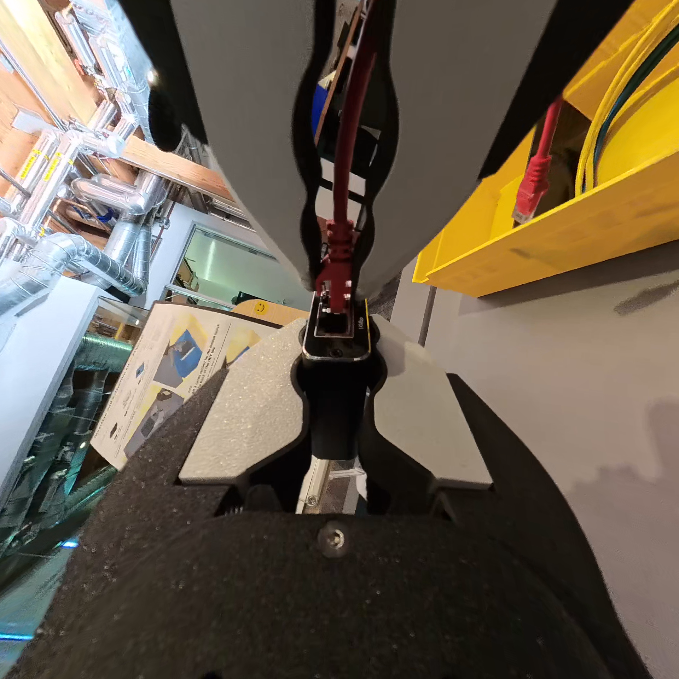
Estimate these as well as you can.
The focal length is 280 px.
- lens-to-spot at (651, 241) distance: 22.7 centimeters.
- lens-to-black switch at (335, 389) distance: 9.5 centimeters.
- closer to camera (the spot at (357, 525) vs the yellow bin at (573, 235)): The spot at (357, 525).
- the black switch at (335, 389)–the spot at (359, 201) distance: 218.8 centimeters.
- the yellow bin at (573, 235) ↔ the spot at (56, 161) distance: 335.7 centimeters.
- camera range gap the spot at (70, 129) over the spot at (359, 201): 34.3 centimeters.
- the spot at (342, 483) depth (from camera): 102.8 centimeters.
